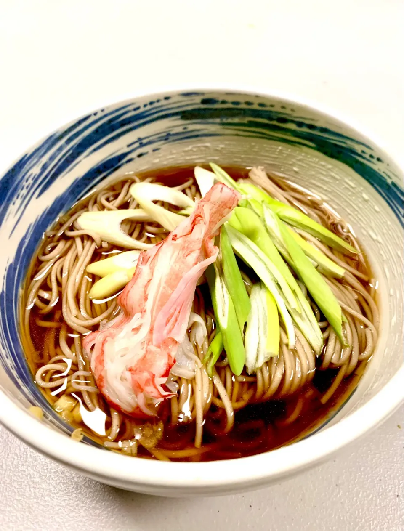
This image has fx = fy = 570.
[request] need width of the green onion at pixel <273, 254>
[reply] 0.012 metres
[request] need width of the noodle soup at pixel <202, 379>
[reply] 0.139 metres
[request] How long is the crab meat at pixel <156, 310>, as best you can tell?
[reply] 0.089 metres
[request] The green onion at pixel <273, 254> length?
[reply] 0.065 metres
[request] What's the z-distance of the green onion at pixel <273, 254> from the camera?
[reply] 0.231 metres
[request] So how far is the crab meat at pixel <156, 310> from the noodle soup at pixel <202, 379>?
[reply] 0.037 metres
